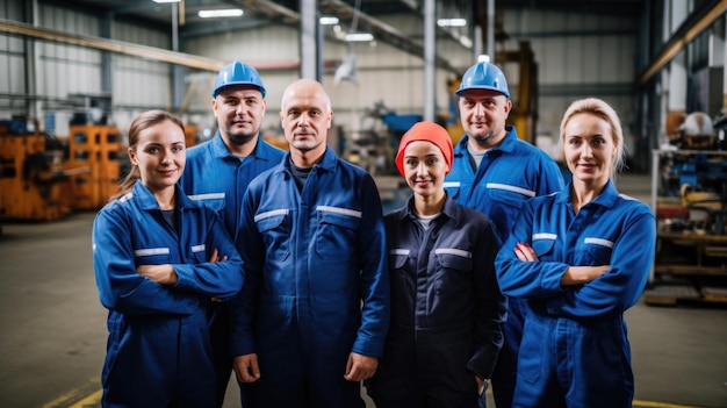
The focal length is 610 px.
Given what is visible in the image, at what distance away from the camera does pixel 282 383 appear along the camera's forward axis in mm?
2346

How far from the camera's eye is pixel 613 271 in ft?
6.56

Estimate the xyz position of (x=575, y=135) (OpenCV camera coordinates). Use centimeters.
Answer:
(74, -24, 211)

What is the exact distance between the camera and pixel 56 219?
12633 millimetres

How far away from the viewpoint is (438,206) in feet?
7.85

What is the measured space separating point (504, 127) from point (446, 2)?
1554 cm

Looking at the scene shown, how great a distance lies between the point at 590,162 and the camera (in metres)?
2.10

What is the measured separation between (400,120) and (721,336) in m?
8.69

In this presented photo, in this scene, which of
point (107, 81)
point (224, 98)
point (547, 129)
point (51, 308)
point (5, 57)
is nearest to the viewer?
point (224, 98)

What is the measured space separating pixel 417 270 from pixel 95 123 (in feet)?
47.0

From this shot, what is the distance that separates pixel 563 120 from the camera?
2.23m

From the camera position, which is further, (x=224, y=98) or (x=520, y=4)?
(x=520, y=4)

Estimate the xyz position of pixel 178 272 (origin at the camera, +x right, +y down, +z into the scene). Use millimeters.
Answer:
(-653, 241, 2137)

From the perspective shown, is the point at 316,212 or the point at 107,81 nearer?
the point at 316,212

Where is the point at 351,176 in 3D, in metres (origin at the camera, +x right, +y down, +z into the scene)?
(-0.05, -0.11, 2.44)

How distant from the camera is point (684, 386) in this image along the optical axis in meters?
3.99

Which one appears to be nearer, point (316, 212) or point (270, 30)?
point (316, 212)

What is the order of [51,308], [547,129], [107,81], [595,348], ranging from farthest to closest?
1. [547,129]
2. [107,81]
3. [51,308]
4. [595,348]

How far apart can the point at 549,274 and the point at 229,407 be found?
2377mm

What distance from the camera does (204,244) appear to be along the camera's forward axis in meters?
2.34

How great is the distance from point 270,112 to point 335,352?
26751mm

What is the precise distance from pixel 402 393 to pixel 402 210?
0.70 m

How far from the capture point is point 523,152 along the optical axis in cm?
281
